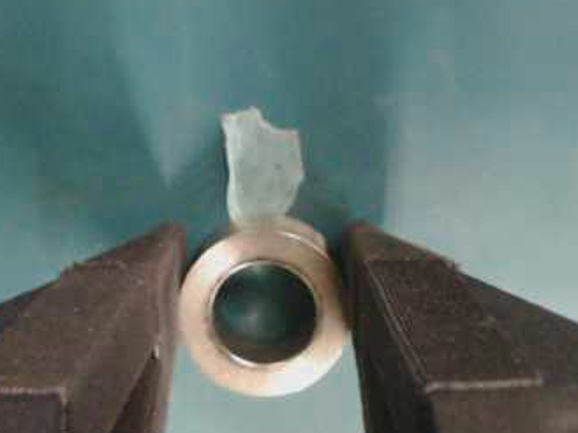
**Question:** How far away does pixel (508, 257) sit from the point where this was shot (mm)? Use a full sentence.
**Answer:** The distance from the camera to pixel (508, 257) is 172 millimeters.

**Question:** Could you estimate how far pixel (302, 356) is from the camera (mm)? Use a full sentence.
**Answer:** Relative to the camera, pixel (302, 356) sits at a depth of 173 millimeters.

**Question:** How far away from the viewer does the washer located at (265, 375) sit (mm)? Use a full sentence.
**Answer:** In this image, the depth of the washer located at (265, 375) is roughly 173 millimeters.

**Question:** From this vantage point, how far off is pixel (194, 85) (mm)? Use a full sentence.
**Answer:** The camera sees pixel (194, 85) at a depth of 165 millimeters.

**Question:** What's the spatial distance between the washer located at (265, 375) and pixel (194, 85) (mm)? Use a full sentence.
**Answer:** The Euclidean distance from the washer located at (265, 375) to pixel (194, 85) measures 46 millimeters.

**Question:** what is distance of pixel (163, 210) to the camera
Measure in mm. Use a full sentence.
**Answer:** The distance between the lens and pixel (163, 210) is 170 millimeters.

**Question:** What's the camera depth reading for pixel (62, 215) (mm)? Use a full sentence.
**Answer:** Along the camera's viewing axis, pixel (62, 215) is 170 millimeters out.

